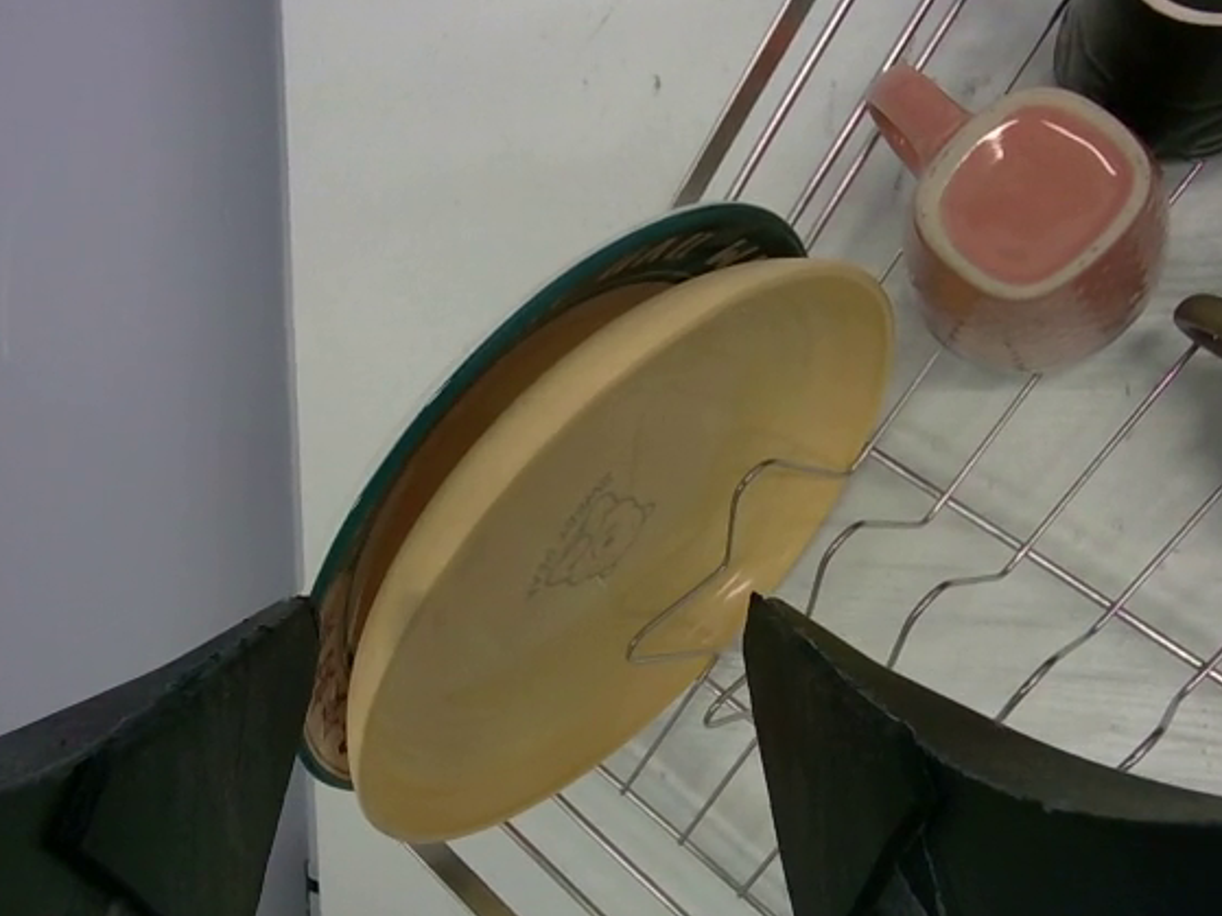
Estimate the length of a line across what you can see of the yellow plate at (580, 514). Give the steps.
Real size ≈ 17.0 cm
Edges: (387, 831), (800, 261)
Size in the image = √((800 - 387)² + (831 - 261)²) = 704 px
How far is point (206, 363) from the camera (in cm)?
44.2
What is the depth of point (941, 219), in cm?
19.6
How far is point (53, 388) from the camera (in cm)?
37.5
